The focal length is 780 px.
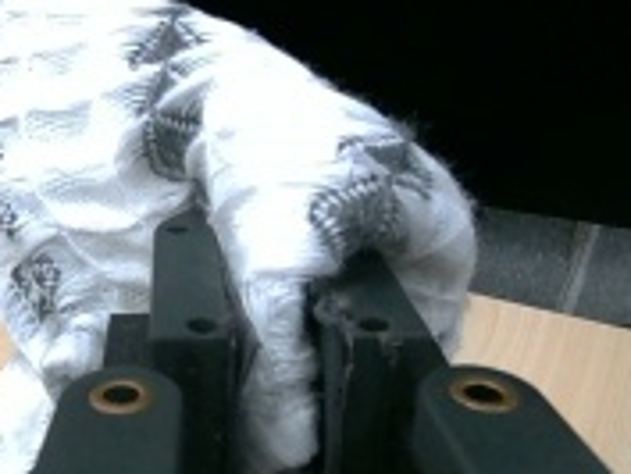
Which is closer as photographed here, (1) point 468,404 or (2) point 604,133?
(1) point 468,404

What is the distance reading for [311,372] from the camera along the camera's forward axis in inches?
3.42

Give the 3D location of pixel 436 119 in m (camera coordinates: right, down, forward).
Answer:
(0.188, -0.190, 1.284)

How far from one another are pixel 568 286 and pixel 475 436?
1.40m

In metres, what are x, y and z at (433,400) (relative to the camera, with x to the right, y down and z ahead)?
(0.010, 0.015, 0.072)

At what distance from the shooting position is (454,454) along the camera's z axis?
6.6 centimetres

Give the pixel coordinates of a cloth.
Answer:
[187,126]

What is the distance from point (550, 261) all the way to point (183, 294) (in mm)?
1436

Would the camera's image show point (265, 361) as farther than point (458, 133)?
No

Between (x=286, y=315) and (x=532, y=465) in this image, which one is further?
(x=286, y=315)

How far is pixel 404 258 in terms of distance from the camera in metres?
0.10

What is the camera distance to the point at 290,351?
8.7 cm

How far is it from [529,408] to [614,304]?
1.38 meters

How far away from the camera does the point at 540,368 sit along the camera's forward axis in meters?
0.51

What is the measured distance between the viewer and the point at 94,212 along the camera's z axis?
0.12 metres

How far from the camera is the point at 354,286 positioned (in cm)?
8.9

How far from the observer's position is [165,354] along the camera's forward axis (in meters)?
0.08

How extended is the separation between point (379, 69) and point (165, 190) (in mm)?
1171
